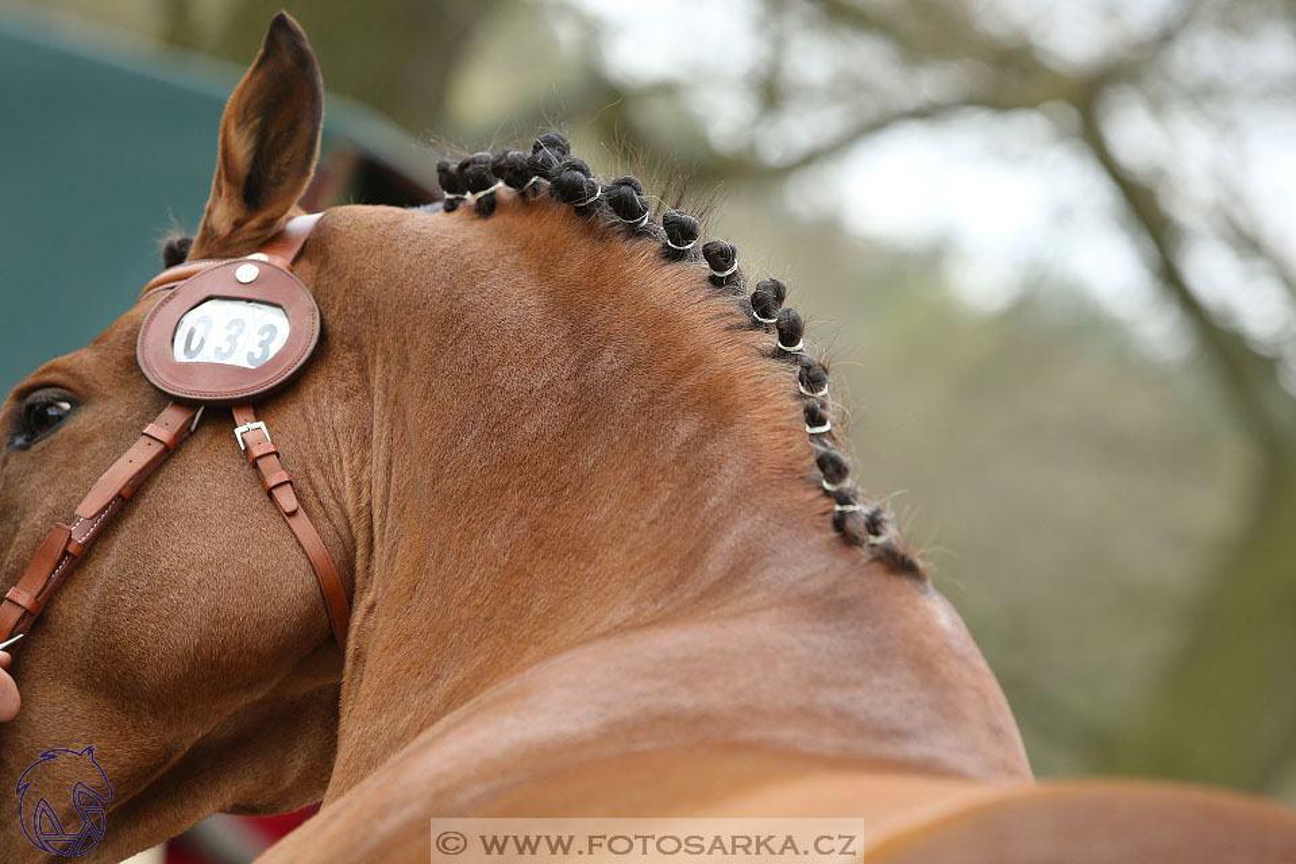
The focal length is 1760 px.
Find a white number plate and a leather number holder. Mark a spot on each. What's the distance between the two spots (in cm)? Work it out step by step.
White number plate: at (230, 334), depth ≈ 110.2 cm
Leather number holder: at (230, 334), depth ≈ 110.2 cm
Offset across the image ≈ 0.0 cm
Depth offset = 110.2 − 110.2 = 0.0 cm
Straight-line distance = √(offset across the image² + depth offset²) = √(0.0² + 0.0²) = 0.0 cm
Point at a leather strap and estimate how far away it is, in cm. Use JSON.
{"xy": [293, 516], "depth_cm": 106.8}
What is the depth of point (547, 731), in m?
0.899
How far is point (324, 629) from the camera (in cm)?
108.8
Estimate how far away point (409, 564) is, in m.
1.054
